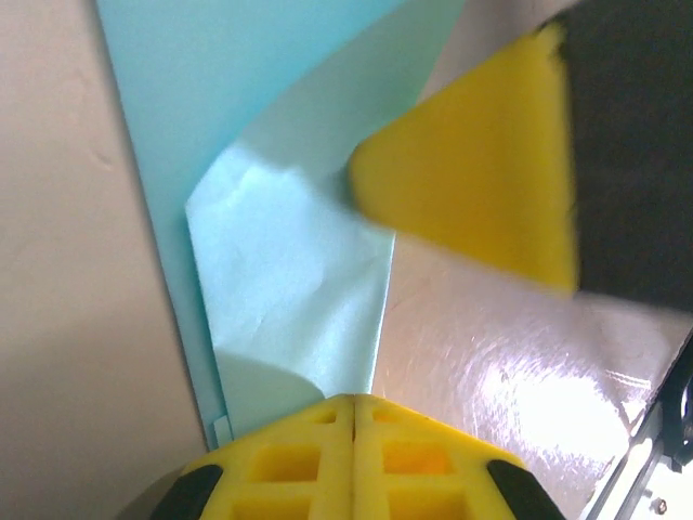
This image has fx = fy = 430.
<question>Looking at this photo, what's the depth of the sheet @ (292, 282) (centimetres)? Answer in JSON.</question>
<answer>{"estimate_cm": 8.4}</answer>
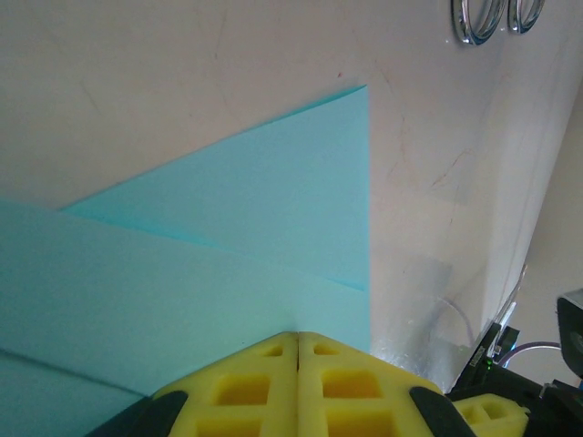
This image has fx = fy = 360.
<question>Looking at this photo, what's the depth of the paper @ (229, 237) (centimetres)? Answer in JSON.</question>
<answer>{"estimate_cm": 6.8}</answer>
